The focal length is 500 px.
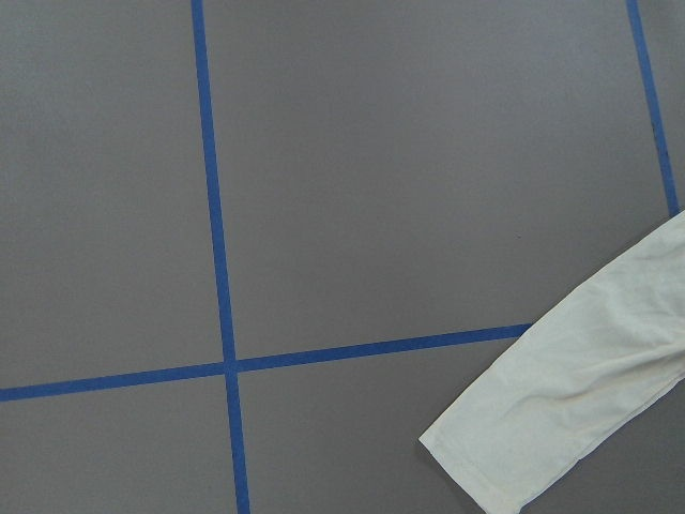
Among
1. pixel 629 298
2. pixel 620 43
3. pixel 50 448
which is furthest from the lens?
pixel 620 43

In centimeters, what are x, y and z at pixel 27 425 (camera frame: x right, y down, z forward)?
(-25.3, 13.3, 39.7)

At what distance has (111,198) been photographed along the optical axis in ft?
1.378

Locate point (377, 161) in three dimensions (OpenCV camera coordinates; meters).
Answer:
(0.030, -0.086, 0.433)

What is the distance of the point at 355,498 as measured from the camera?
0.401 meters

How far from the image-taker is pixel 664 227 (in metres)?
0.433

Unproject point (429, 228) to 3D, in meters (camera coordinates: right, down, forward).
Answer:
(0.075, -0.027, 0.429)

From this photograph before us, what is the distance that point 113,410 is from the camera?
15.78 inches

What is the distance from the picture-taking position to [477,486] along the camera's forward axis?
1.310ft

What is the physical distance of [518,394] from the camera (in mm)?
409

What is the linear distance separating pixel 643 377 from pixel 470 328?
0.151 m

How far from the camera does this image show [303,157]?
0.431 m

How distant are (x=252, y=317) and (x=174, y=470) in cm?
13.5

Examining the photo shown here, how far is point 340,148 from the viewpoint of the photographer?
1.422ft

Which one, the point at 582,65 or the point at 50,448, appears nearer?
the point at 50,448

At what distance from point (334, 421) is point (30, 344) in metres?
0.255

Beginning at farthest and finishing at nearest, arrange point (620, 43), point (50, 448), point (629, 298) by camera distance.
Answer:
point (620, 43)
point (629, 298)
point (50, 448)

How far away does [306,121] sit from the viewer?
1.427 feet

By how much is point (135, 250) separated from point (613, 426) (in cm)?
42.4

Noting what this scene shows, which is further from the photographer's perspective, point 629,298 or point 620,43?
point 620,43

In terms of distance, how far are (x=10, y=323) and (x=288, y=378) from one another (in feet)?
0.759

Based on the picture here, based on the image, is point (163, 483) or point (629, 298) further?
point (629, 298)

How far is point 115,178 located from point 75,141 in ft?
0.155
